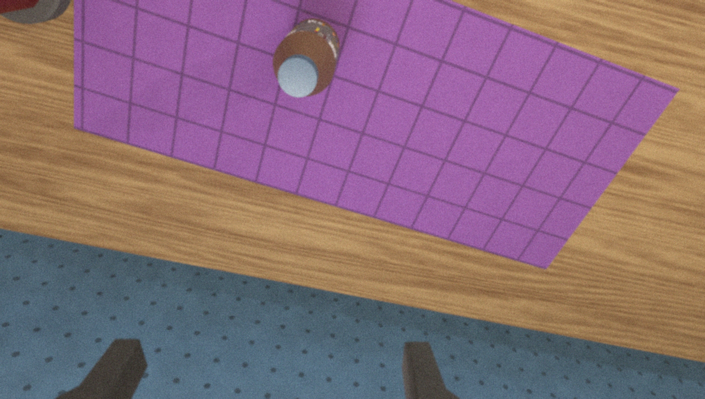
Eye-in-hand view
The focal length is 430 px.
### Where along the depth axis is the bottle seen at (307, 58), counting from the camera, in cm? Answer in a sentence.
The depth of the bottle seen at (307, 58) is 32.6 cm.

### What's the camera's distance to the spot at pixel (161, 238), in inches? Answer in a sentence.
From where the picture was taken, the spot at pixel (161, 238) is about 22.3 in away.

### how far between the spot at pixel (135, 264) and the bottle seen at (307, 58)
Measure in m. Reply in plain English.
Straight-line distance, the spot at pixel (135, 264) to the bottle seen at (307, 58): 0.661 m.

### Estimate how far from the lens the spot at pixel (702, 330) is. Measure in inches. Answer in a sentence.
Looking through the camera, the spot at pixel (702, 330) is about 24.6 in away.

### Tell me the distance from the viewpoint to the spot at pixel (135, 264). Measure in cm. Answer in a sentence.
The distance between the lens and the spot at pixel (135, 264) is 81.4 cm.

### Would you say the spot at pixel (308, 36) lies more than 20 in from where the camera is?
no

